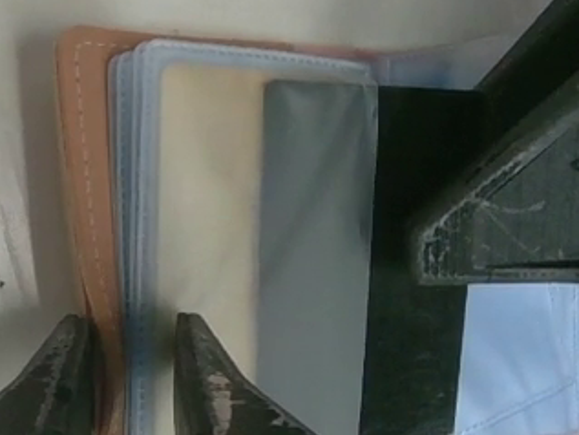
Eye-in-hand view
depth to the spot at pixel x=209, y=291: 0.15 m
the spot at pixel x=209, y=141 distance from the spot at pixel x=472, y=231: 0.06 m
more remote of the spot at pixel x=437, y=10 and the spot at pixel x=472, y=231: the spot at pixel x=437, y=10
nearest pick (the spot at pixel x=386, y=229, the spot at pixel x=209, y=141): the spot at pixel x=209, y=141
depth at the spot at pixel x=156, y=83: 0.15 m
